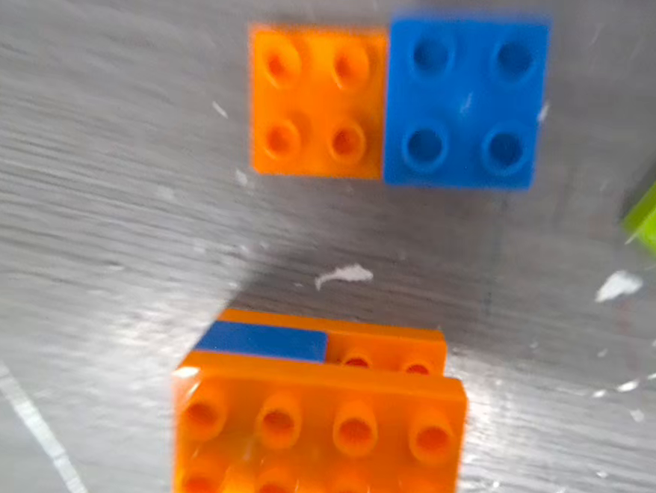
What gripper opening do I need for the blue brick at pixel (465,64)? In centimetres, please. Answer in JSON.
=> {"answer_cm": 3.0}
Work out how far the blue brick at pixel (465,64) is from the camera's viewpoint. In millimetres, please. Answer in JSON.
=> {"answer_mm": 97}
